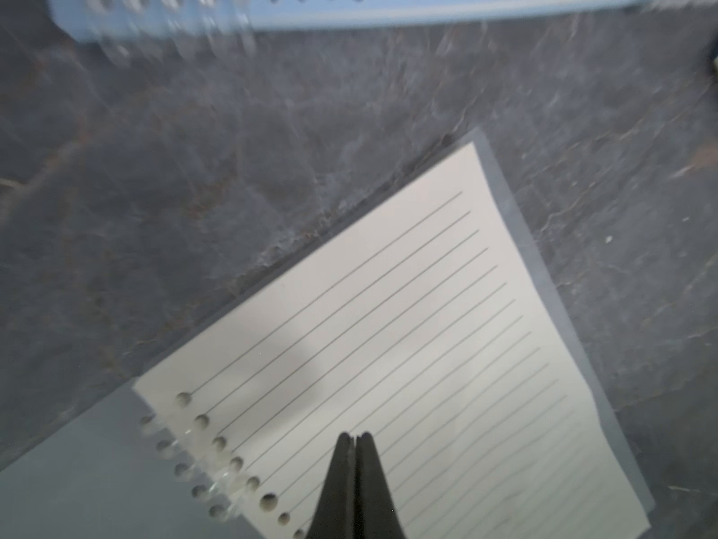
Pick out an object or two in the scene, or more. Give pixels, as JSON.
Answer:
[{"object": "clear-covered notebook", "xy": [394, 326]}]

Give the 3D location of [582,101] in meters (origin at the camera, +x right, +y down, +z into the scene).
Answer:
(0.096, -0.068, 0.131)

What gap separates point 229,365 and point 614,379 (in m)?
0.18

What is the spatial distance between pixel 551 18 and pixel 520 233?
8.2 cm

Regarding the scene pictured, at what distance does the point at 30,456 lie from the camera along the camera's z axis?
9.9 cm

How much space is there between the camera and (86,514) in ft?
0.34

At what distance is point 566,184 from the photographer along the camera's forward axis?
13.3cm

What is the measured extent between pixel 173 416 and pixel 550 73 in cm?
19.3

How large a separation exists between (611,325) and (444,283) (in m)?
0.09

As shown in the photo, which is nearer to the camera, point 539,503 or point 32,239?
point 32,239

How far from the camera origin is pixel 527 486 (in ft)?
0.47

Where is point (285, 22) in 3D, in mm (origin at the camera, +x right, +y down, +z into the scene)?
(-24, -76, 99)

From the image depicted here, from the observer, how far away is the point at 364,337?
0.12 meters

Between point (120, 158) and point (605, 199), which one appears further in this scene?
point (605, 199)

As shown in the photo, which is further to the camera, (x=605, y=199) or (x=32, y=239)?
(x=605, y=199)

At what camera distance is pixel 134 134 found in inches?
3.82

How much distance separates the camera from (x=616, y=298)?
0.473 feet

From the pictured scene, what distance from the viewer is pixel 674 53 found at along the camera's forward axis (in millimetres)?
139
